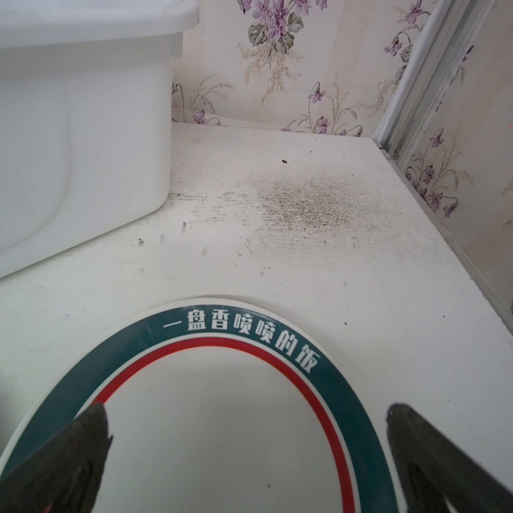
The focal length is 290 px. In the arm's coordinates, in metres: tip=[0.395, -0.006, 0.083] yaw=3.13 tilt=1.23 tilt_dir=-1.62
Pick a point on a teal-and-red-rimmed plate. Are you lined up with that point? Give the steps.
Teal-and-red-rimmed plate: at (219, 443)
Where the gripper would land, going straight down: (227, 466)
Error right in the image ≈ -0.004 m
Error up in the image ≈ 0.010 m
Image right, in the arm's axes = (cos(yaw), sin(yaw)) = (cos(3.13), sin(3.13)) = (-1.000, 0.012)
Image up, in the arm's axes = (-sin(yaw), cos(yaw)) = (-0.012, -1.000)
Move = error right * image right + error up * image up = -0.004 * (-1.000, 0.012) + 0.010 * (-0.012, -1.000) = (0.004, -0.010) m
New position = tip + move = (0.395, -0.006) + (0.004, -0.010) = (0.399, -0.016) m
Length of the move = sqrt(0.004^2 + (-0.010)^2) = 0.011 m
Lined up (within 0.02 m)? 0.011 < 0.02, so yes
